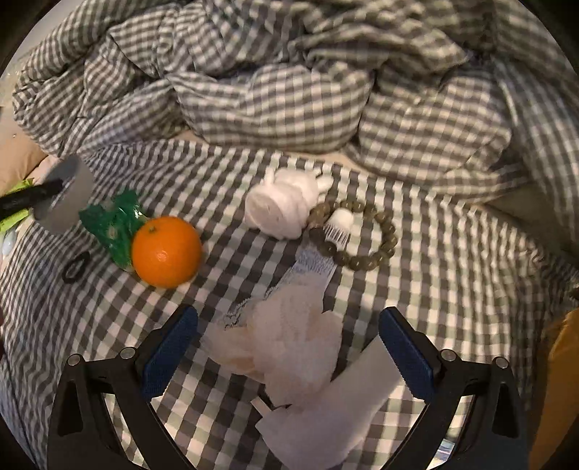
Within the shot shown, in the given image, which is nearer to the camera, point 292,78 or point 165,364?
point 165,364

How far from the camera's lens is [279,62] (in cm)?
19.3

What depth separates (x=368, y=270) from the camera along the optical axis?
0.533 ft

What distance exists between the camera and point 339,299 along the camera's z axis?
0.495 feet

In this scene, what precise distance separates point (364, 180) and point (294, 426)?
0.691ft

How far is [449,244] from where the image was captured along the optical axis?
0.17 metres

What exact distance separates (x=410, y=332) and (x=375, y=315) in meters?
0.07

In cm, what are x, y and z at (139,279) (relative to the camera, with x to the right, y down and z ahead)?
(-12.2, 3.0, 15.0)

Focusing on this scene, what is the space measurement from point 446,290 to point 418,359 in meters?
0.12

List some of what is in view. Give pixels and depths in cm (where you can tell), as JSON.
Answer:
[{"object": "black hair tie", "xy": [75, 266]}, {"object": "bead bracelet", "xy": [384, 235]}, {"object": "white figurine", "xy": [282, 206], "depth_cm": 15.5}, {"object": "green packet", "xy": [109, 224], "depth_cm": 15.2}, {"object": "small white bottle", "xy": [338, 227], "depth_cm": 17.3}, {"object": "crumpled tissue", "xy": [293, 340], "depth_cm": 10.4}]

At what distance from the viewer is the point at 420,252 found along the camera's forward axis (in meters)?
0.17

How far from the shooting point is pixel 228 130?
23.2 cm

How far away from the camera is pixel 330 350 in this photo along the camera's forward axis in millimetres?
108

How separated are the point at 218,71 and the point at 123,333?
0.984 ft

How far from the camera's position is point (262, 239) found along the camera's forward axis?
180 mm

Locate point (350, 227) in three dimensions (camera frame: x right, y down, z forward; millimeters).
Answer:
(50, -12, 181)

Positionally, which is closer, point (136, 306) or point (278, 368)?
point (278, 368)

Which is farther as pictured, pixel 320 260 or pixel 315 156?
pixel 315 156
